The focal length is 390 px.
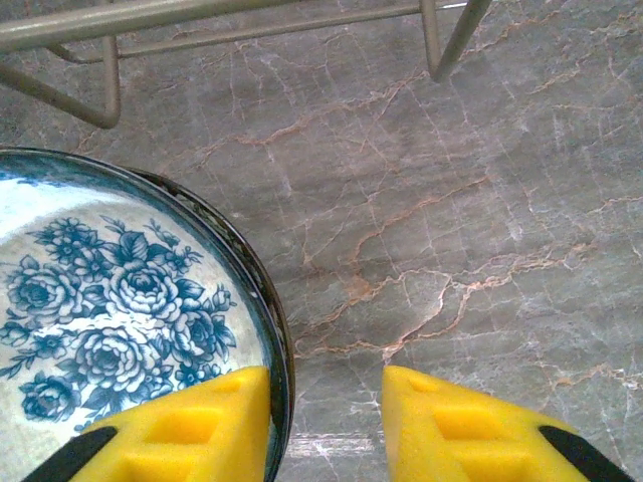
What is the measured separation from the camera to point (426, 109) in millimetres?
157

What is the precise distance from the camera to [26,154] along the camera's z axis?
0.078 meters

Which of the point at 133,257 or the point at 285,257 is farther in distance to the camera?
the point at 285,257

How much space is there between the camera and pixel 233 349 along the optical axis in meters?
0.116

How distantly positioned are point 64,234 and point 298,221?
0.081 metres

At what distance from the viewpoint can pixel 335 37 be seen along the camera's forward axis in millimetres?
162

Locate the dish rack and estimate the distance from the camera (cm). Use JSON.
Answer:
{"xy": [100, 30], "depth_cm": 6.9}

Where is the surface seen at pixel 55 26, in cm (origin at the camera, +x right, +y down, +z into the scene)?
(-4.7, -3.7, 6.8)

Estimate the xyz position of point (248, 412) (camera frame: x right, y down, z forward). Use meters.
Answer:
(-0.014, 0.031, 0.070)

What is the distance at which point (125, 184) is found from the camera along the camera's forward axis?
8.4 centimetres

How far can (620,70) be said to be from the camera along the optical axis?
0.152 m

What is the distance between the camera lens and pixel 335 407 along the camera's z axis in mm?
156

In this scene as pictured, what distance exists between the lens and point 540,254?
0.498 feet

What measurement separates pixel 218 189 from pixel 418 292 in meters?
0.092

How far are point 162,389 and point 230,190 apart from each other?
0.263ft

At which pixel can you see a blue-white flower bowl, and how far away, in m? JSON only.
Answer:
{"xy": [111, 311], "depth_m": 0.117}

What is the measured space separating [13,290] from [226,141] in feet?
0.296

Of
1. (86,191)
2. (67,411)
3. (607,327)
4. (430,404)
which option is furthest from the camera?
(607,327)

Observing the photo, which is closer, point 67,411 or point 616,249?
point 67,411
